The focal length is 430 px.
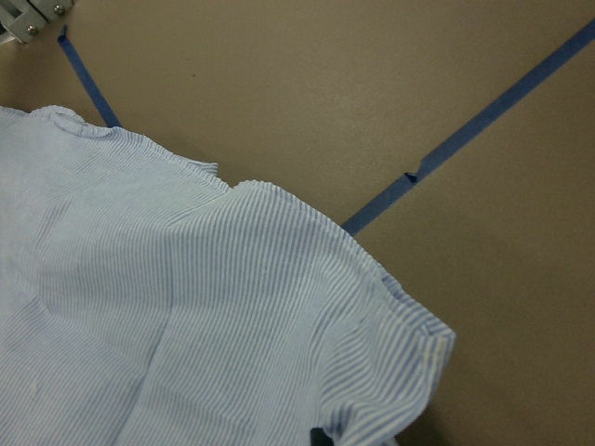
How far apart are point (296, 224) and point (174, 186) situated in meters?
0.099

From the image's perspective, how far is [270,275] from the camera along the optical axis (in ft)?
0.702

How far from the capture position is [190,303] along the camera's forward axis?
23.2 cm

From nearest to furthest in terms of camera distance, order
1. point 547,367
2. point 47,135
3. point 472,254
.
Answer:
point 547,367, point 472,254, point 47,135

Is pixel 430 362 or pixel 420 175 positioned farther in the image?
pixel 420 175

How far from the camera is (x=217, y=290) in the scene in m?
0.225

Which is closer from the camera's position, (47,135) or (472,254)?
(472,254)

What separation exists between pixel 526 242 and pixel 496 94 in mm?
92

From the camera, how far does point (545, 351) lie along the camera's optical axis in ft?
0.627

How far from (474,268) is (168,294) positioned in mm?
161

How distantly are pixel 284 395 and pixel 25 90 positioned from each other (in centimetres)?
37.9

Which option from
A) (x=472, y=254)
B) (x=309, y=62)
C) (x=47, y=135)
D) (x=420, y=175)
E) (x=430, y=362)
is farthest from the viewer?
(x=47, y=135)

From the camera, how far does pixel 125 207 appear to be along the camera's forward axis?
261 millimetres

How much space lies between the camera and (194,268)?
0.228 m

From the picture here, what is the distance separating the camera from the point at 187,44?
1.165ft

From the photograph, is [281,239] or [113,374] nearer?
[281,239]

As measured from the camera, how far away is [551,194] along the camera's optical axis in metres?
0.218

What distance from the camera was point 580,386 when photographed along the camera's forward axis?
182 millimetres

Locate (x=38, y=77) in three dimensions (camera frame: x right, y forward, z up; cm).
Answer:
(-24.3, 40.1, 13.5)

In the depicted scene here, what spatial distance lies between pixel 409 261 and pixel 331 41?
174mm

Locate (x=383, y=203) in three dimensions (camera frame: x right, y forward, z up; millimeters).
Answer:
(48, 244, 10)

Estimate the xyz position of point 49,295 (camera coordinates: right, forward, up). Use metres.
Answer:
(-0.155, 0.268, -0.046)

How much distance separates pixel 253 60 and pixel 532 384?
0.272 meters
